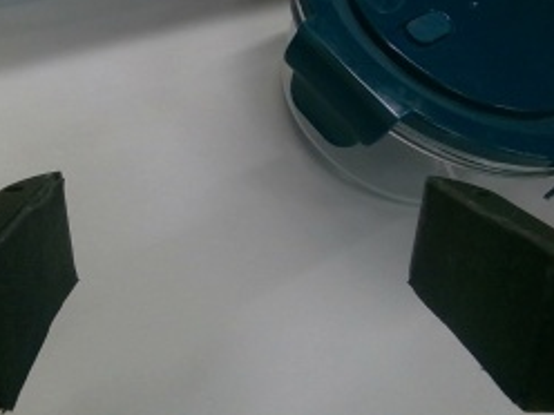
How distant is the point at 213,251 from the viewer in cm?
19.3

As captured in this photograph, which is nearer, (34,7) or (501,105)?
(501,105)

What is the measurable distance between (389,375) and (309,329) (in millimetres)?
35

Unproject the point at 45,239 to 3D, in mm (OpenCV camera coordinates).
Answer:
(-46, 6, 91)

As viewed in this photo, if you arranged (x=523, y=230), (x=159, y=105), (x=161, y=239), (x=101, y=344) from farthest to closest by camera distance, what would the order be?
(x=159, y=105) → (x=161, y=239) → (x=101, y=344) → (x=523, y=230)

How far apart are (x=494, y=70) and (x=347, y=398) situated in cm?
13.2

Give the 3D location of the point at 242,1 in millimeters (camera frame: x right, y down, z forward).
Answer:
(-20, -116, 274)

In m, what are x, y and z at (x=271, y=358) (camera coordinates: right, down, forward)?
(-0.003, 0.056, 0.179)

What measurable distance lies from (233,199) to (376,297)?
0.072 meters

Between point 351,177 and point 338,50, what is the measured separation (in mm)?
80

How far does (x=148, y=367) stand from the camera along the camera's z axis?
0.533ft

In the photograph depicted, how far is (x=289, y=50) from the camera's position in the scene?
176 millimetres

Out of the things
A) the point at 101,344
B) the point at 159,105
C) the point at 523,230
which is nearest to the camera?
the point at 523,230

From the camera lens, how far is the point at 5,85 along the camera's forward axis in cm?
19.8

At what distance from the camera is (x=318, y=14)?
17.5 centimetres

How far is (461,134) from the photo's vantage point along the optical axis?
6.56 inches

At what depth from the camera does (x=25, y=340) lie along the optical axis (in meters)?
0.082

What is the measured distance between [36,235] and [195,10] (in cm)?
20.5

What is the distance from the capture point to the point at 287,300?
0.635ft

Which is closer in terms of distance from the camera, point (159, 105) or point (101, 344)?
point (101, 344)

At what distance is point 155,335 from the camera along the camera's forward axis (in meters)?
0.168

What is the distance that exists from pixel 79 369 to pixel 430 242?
0.388ft
